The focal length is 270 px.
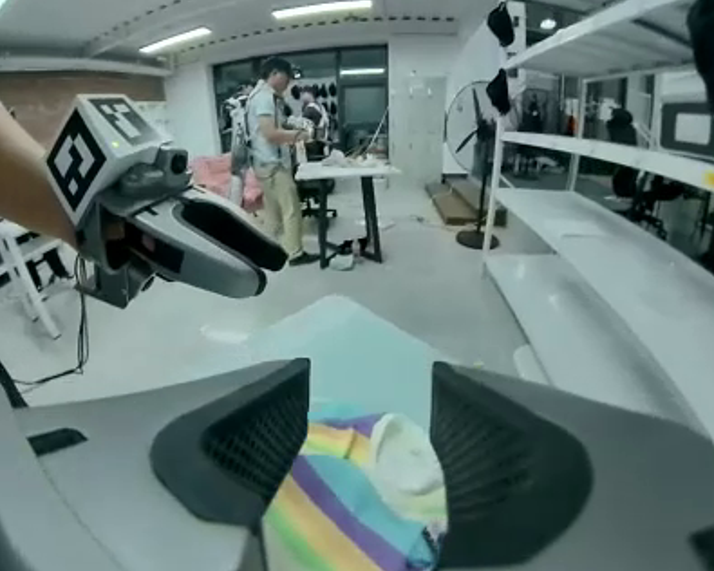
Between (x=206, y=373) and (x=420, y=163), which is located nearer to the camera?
(x=206, y=373)

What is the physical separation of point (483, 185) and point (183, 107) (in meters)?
5.332

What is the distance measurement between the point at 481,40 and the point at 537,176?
7.893ft

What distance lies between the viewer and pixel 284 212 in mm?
1930

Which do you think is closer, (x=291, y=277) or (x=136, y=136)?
(x=136, y=136)

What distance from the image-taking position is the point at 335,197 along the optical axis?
12.177 ft

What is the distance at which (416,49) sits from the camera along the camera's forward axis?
3172 millimetres

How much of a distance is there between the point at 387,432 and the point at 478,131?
221.0cm

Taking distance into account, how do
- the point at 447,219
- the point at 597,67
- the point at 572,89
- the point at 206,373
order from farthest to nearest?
the point at 572,89 > the point at 447,219 > the point at 597,67 > the point at 206,373

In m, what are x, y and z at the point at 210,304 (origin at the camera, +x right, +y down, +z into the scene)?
(-0.973, 0.150, 1.736)

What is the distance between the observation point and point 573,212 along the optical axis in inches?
43.70

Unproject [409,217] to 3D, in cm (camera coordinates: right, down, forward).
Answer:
(59.5, -75.9, 298.1)

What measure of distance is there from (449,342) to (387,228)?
161.1 cm

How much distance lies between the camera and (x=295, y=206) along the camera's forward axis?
1.936 metres

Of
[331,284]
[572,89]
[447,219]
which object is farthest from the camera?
[572,89]

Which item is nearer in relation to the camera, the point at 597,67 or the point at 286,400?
the point at 286,400

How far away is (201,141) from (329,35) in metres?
3.002

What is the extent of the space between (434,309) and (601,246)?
0.955 meters

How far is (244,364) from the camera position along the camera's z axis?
0.481 metres

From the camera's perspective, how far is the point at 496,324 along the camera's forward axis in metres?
1.448

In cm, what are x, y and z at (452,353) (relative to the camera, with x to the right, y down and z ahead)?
(46.5, 34.3, 131.2)

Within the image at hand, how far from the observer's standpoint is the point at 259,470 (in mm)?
91

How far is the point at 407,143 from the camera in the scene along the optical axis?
12.562 feet
